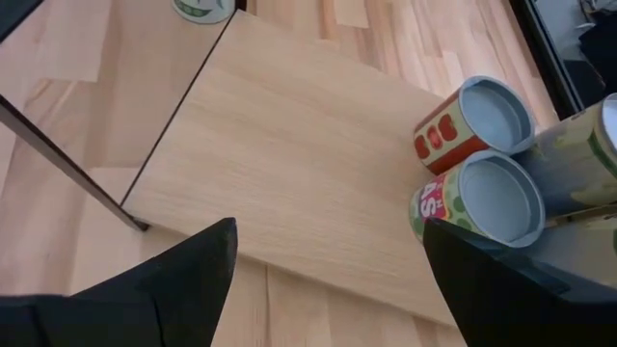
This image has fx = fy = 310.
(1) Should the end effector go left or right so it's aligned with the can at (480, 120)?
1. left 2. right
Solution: 2.
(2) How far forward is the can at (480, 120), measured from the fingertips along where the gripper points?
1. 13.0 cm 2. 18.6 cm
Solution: 1.
